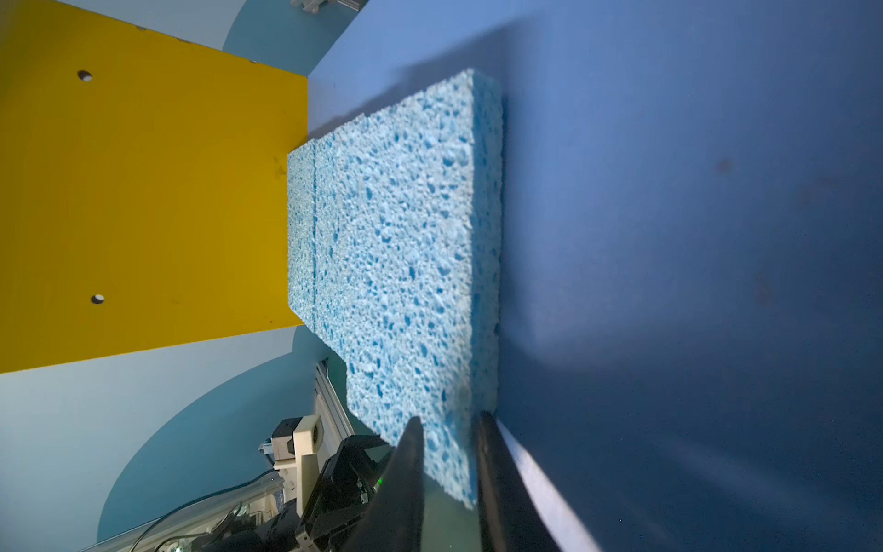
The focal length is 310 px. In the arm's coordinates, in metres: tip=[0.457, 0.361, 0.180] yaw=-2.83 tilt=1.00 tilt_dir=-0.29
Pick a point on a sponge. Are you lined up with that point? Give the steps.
Sponge: at (400, 179)
Spot straight below the gripper: (443, 430)
Offset right in the image ~ -0.017 m
Offset up in the image ~ 0.076 m
Image right, in the arm's axes = (cos(yaw), sin(yaw)) = (cos(-2.83), sin(-2.83)) = (-0.952, -0.307)
Image up, in the arm's axes = (-sin(yaw), cos(yaw)) = (0.307, -0.952)
Move = offset right * image right + offset up * image up = -0.017 * (-0.952, -0.307) + 0.076 * (0.307, -0.952) = (0.040, -0.067) m
Goal = tip + move = (0.457, 0.361) + (0.040, -0.067) = (0.497, 0.294) m
Length of the move = sqrt(0.040**2 + (-0.067)**2) = 0.078 m
Lined up (within 0.02 m)? 0.078 >= 0.02, so no
